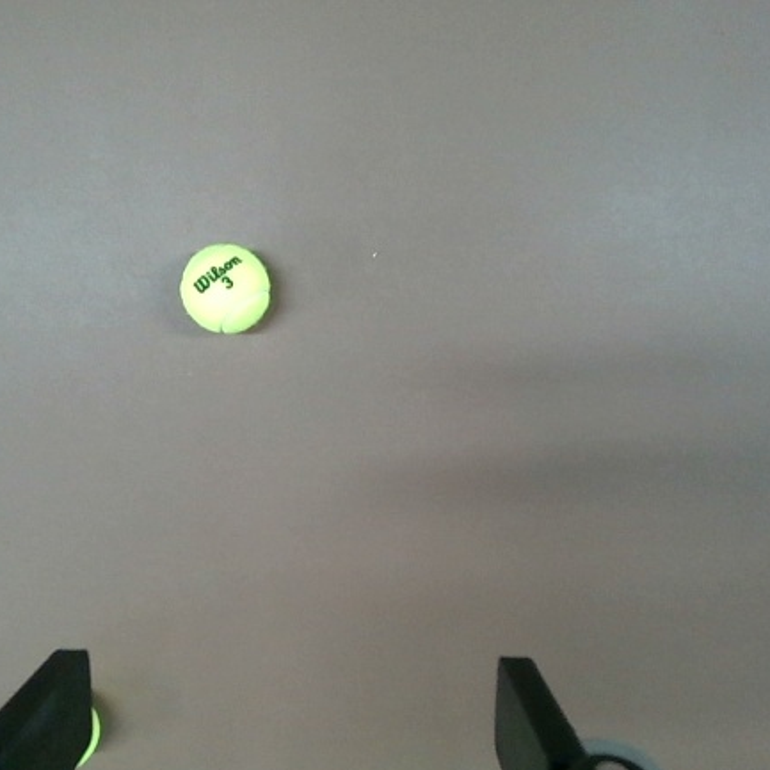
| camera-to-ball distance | 51.1 cm |
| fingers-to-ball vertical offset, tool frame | up by 13.9 cm |
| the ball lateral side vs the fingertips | left |
